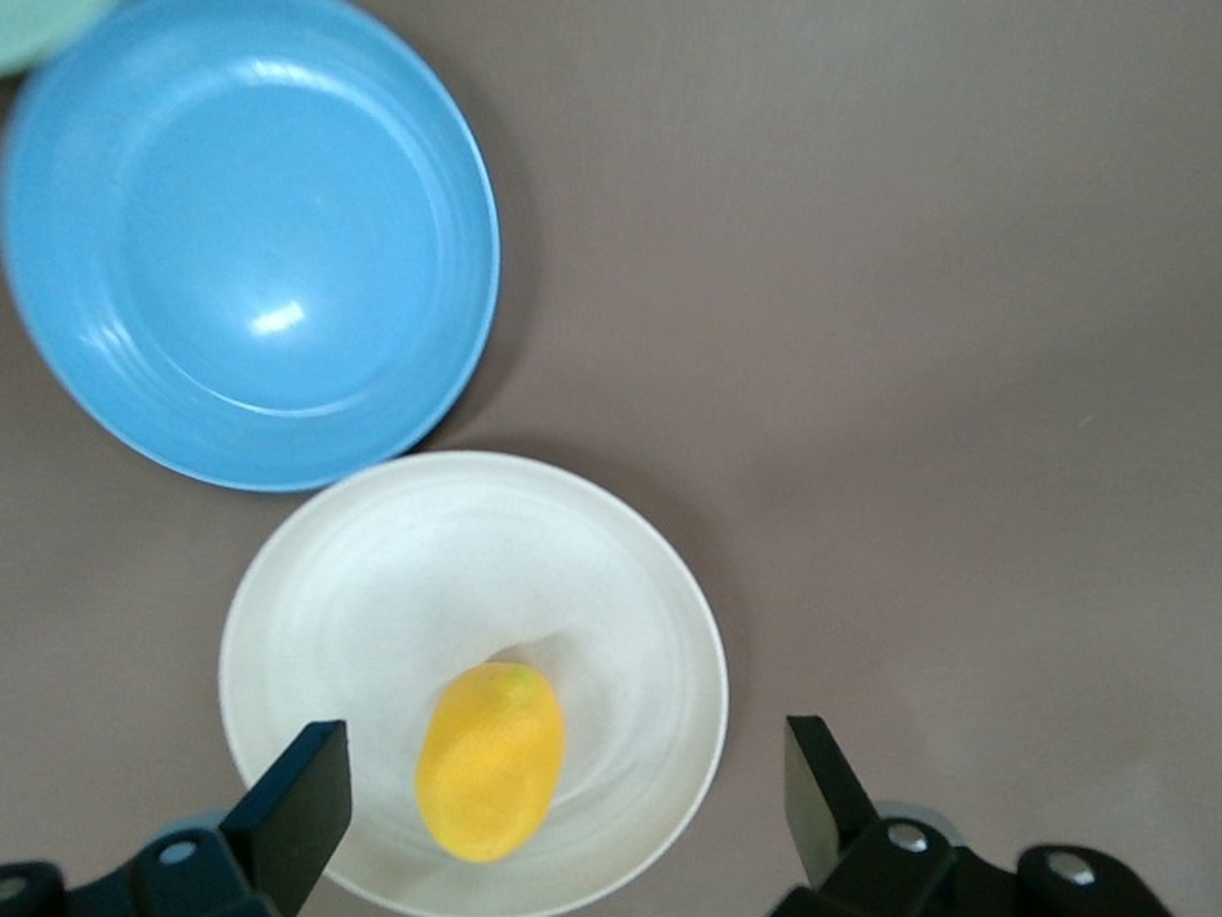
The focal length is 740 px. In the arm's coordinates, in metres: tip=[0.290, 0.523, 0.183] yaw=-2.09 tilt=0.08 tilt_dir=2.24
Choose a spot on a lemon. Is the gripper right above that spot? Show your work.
Lemon: pixel (491, 761)
Where the gripper would land: (597, 532)
Gap right in the picture ≈ -0.040 m
Gap up in the picture ≈ -0.077 m
Picture right, in the arm's axes = (cos(yaw), sin(yaw)) = (cos(-2.09), sin(-2.09)) = (-0.496, -0.868)
Picture up, in the arm's axes = (-sin(yaw), cos(yaw)) = (0.868, -0.496)
Move = gap right * picture right + gap up * picture up = -0.040 * (-0.496, -0.868) + (-0.077) * (0.868, -0.496) = (-0.047, 0.073) m
Target = tip + move = (0.290, 0.523) + (-0.047, 0.073) = (0.243, 0.596) m
Length of the move = sqrt((-0.047)^2 + 0.073^2) = 0.087 m
Lined up (within 0.02 m)? 0.087 >= 0.02, so no
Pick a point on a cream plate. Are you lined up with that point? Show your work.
Cream plate: pixel (365, 612)
Where the gripper would land: (597, 532)
Gap right in the picture ≈ -0.106 m
Gap up in the picture ≈ -0.039 m
Picture right, in the arm's axes = (cos(yaw), sin(yaw)) = (cos(-2.09), sin(-2.09)) = (-0.496, -0.868)
Picture up, in the arm's axes = (-sin(yaw), cos(yaw)) = (0.868, -0.496)
Move = gap right * picture right + gap up * picture up = -0.106 * (-0.496, -0.868) + (-0.039) * (0.868, -0.496) = (0.019, 0.111) m
Target = tip + move = (0.290, 0.523) + (0.019, 0.111) = (0.309, 0.634) m
Length of the move = sqrt(0.019^2 + 0.111^2) = 0.113 m
Lined up (within 0.02 m)? 0.113 >= 0.02, so no
